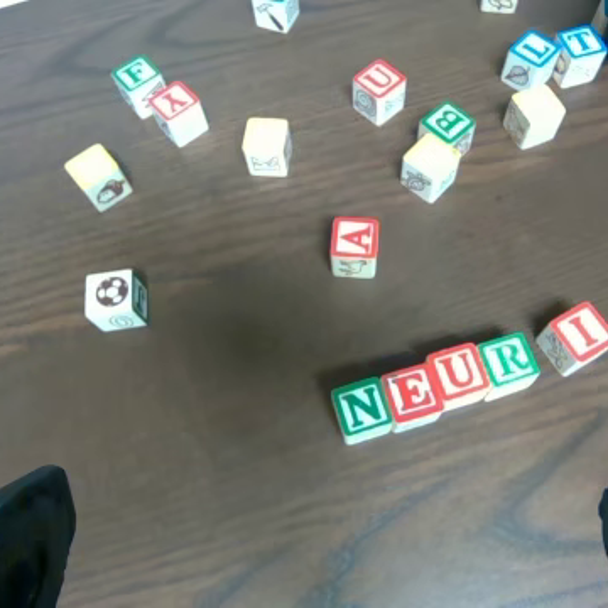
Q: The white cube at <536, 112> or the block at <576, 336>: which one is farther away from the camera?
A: The white cube
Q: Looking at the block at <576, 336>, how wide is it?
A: Around 39 millimetres
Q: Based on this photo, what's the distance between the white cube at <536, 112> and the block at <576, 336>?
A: Around 170 millimetres
